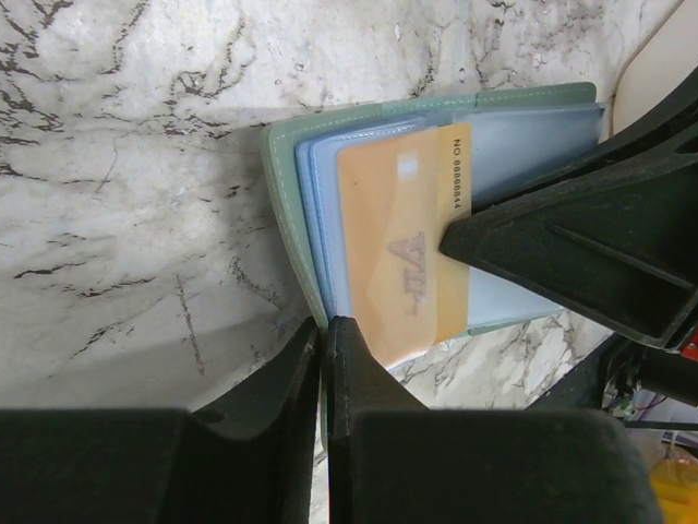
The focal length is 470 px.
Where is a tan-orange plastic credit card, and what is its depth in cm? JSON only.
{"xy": [401, 180], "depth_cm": 15.2}
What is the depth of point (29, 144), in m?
0.096
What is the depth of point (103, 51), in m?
0.101
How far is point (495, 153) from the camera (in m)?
0.168
